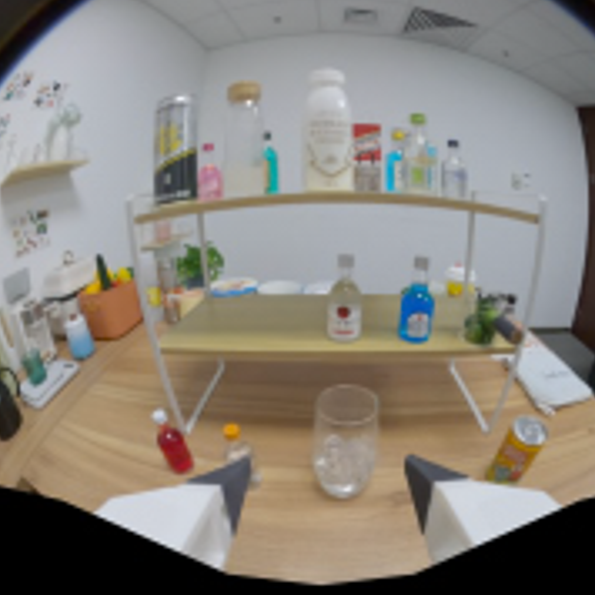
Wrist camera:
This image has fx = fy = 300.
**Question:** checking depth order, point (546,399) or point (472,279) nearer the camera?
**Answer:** Point (546,399) is nearer the lens.

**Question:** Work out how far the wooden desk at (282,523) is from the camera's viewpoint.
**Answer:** It's 257 mm away.

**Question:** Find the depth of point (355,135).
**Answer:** Roughly 1819 mm.

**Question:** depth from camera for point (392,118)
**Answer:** The depth is 1741 mm.

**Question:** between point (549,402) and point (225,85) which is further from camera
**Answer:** Point (225,85), by depth.

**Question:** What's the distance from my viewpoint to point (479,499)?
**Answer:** 61 mm, roughly.

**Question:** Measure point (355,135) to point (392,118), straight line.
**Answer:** approx 313 mm

